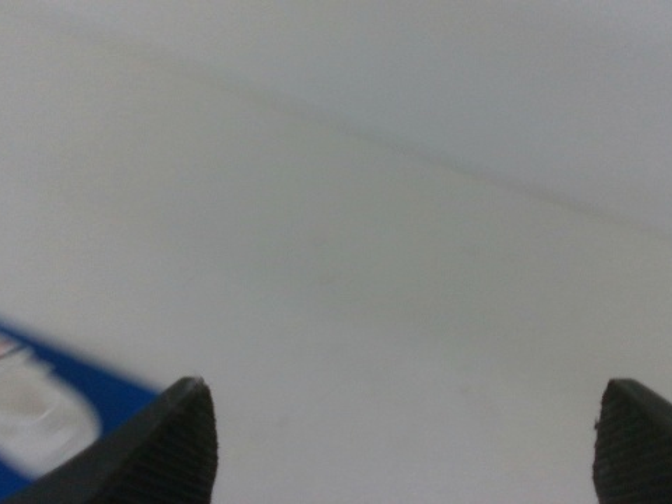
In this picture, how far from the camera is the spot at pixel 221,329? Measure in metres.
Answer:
0.482 metres or so.
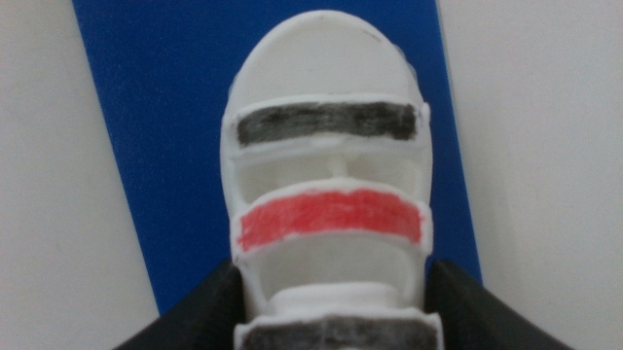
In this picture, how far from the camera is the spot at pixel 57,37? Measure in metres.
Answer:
0.134 metres or so.
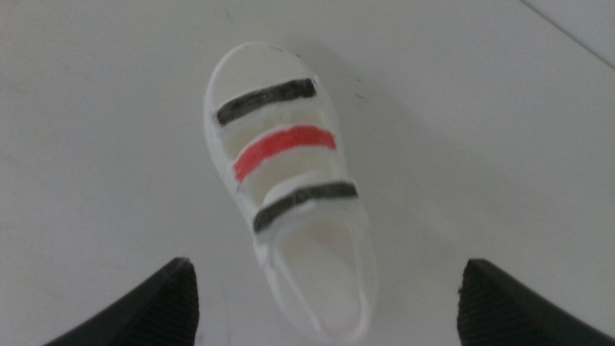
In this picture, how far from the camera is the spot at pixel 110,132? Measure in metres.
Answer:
0.206 metres or so.
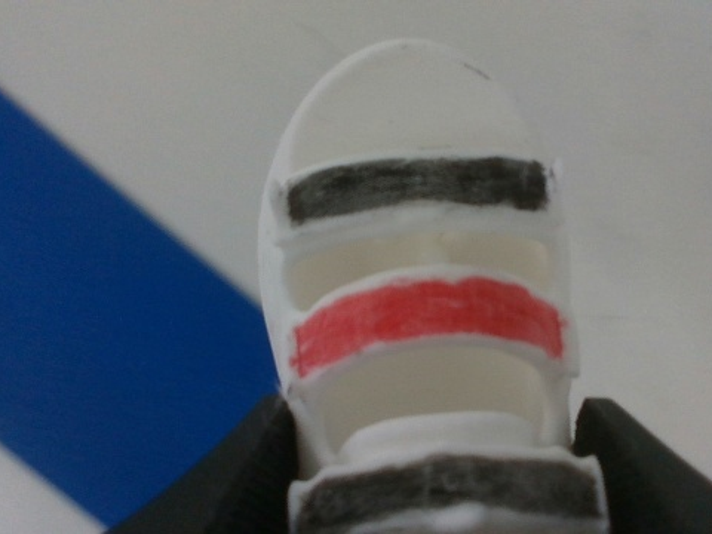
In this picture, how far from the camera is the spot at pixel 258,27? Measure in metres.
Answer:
0.237 metres or so.
